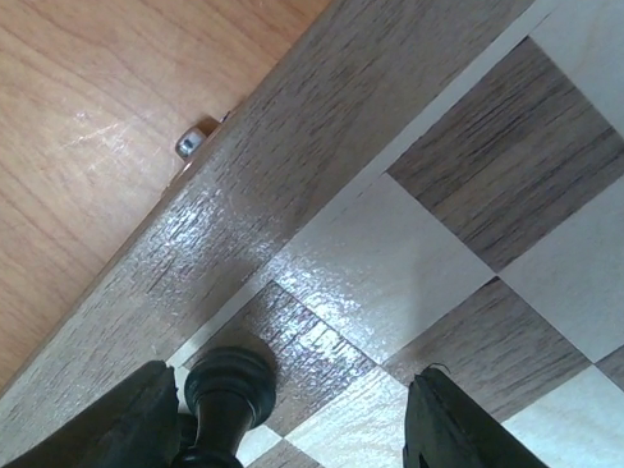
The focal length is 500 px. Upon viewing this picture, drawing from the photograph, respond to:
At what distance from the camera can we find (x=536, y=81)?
0.263 ft

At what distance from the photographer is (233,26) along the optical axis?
10.1 centimetres

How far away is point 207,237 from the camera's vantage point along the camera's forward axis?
0.096 m

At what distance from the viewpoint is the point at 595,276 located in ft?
0.310

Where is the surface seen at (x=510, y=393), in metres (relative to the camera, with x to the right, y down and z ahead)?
(0.042, 0.033, 0.108)

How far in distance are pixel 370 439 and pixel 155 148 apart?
0.271ft

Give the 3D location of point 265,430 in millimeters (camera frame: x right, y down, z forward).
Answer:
(-11, 45, 116)

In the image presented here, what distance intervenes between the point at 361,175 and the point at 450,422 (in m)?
0.042

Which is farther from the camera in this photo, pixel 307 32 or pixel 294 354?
pixel 294 354

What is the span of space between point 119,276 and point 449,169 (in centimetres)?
6.7

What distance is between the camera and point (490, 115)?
0.272 ft

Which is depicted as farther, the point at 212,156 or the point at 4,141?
the point at 4,141

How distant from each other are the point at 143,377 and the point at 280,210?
0.037 metres

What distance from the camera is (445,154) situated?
0.086 meters

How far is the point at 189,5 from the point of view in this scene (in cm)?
10.0

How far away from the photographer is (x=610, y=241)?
0.300 feet

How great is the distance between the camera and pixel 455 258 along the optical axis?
0.310 feet

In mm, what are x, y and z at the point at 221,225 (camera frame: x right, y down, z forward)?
(-17, -2, 94)

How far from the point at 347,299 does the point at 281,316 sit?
0.045ft

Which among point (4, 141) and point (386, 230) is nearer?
point (386, 230)

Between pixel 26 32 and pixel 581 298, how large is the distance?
126 millimetres
